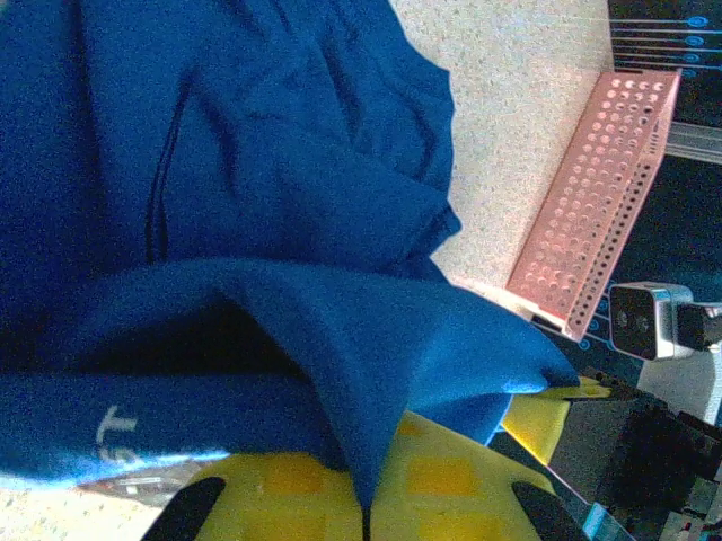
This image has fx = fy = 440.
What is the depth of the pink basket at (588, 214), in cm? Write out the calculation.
Physical span ≈ 32.2 cm
Edges: (542, 316), (651, 71)
Apparent span = √((651 - 542)² + (316 - 71)²) = 268 px
Depth = focal length · physical span / apparent span = 440 · 32.2 / 268 = 52.9 cm
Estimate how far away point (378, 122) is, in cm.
24.2
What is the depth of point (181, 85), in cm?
15.5
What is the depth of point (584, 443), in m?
0.222
